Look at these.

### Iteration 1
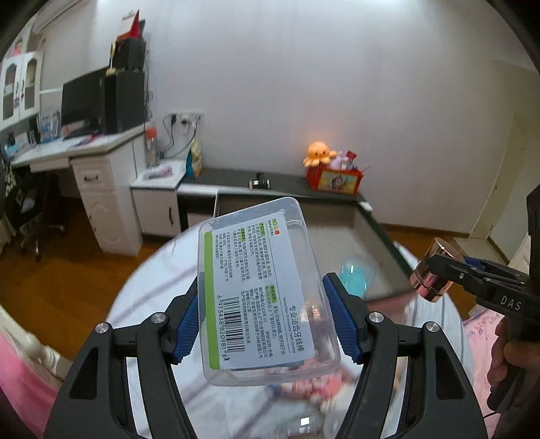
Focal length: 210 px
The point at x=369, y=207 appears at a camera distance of 119.0cm.
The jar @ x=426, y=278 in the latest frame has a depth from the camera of 15.0cm.

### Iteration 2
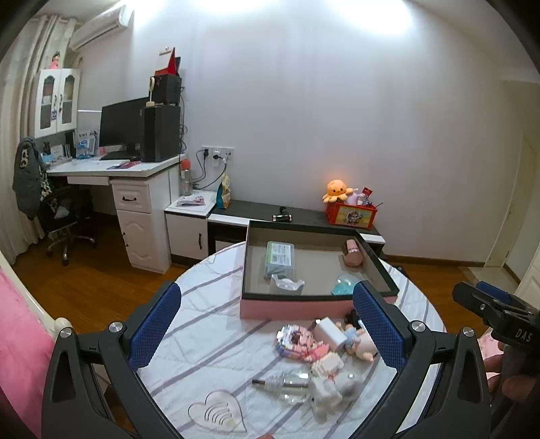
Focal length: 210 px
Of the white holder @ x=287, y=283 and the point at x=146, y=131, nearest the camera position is the white holder @ x=287, y=283.
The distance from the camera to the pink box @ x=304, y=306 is 29.6cm.
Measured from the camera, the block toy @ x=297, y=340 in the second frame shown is 25.8cm away.

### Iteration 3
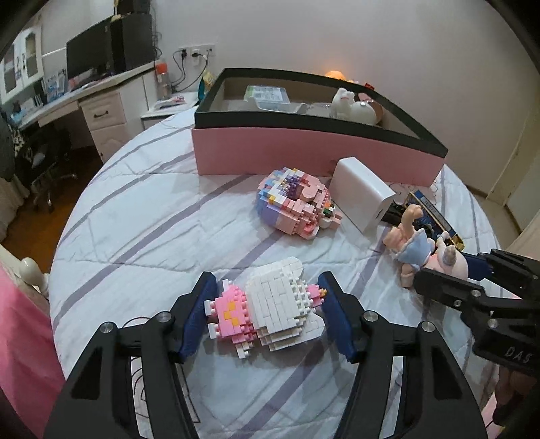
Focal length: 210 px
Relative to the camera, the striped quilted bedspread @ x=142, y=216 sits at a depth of 14.0cm.

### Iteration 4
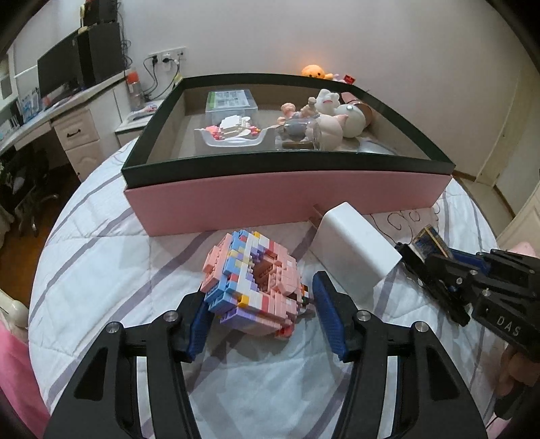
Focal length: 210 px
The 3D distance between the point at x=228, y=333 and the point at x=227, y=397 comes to 3.7cm.
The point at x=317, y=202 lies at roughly 13.8cm from the camera.
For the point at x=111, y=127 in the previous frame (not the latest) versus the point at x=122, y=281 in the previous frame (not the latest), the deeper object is the point at x=111, y=127 in the previous frame (not the latest).
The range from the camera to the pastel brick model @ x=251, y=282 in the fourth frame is 8.7cm.

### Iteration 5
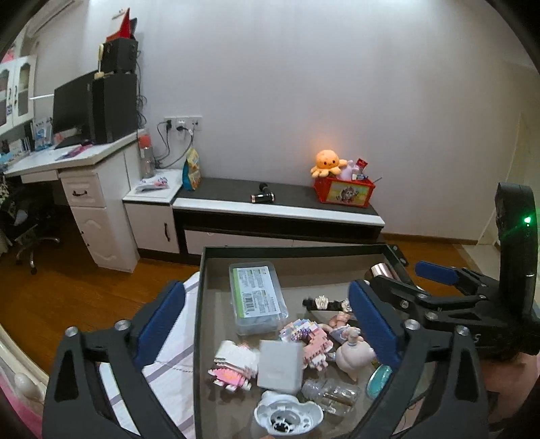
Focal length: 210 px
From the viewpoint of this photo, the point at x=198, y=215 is 102.5cm away.
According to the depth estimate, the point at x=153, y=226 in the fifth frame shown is 102.2cm from the camera.
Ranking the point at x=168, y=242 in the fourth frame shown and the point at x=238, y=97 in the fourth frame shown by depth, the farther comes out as the point at x=238, y=97 in the fourth frame shown.
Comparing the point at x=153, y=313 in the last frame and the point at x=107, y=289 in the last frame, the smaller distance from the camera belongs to the point at x=153, y=313 in the last frame.
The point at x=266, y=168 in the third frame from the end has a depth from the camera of 17.9cm.
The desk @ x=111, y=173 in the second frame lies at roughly 97.0cm from the camera.
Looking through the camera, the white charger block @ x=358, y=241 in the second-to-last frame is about 10.2cm away.
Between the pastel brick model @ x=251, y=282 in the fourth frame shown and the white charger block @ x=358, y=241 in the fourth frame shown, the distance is 5.9cm.
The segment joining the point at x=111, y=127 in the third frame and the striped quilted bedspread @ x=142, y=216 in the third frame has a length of 109.6cm.
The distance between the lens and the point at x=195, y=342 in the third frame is 7.5cm.
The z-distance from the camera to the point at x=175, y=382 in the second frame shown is 18.6cm.
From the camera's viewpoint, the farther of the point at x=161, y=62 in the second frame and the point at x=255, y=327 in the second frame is the point at x=161, y=62 in the second frame.
